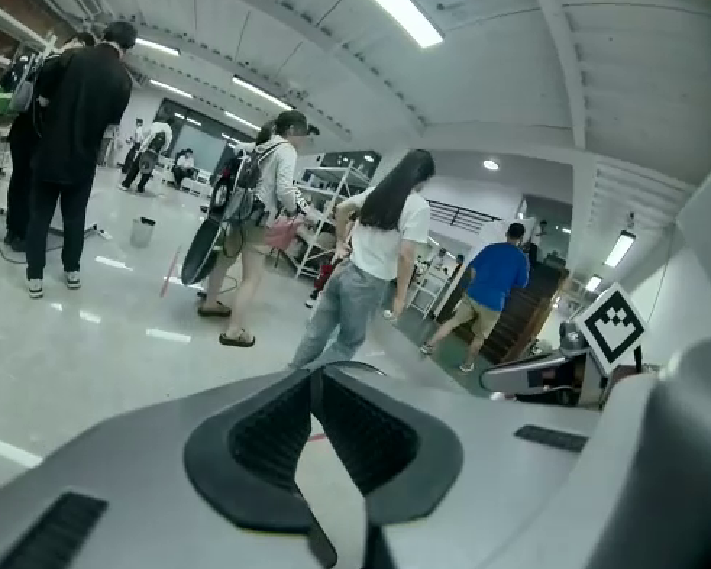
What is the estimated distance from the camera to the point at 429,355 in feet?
7.352

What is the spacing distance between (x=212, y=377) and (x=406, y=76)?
10.557ft

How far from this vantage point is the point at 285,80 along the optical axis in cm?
255.3

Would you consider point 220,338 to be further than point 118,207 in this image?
No

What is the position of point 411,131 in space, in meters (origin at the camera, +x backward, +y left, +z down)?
(-2.648, -0.855, -2.104)

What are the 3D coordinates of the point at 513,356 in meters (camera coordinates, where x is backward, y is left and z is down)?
(-3.110, -2.474, 1.151)

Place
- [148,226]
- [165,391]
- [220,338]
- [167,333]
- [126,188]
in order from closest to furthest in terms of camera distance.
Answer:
[165,391] → [167,333] → [220,338] → [148,226] → [126,188]

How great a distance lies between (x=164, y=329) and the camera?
105.0 cm

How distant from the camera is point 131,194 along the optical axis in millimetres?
2430

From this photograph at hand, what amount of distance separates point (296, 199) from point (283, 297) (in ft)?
4.825

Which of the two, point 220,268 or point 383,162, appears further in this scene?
point 383,162

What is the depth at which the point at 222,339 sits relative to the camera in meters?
1.276

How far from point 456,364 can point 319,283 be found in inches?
84.70

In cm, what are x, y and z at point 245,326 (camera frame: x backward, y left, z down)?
(-158.5, 85.2, 34.7)

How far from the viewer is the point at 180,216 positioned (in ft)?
9.515

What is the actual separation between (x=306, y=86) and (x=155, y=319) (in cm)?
379.2

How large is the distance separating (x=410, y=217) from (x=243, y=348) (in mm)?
1318

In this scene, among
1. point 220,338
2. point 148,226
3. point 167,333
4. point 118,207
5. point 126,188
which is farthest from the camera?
point 126,188

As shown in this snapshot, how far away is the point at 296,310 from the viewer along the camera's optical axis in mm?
2317

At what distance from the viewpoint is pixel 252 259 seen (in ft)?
4.158

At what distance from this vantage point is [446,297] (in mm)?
4023

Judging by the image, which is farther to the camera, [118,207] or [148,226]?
[118,207]

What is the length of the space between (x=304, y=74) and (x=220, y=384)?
385.5 centimetres
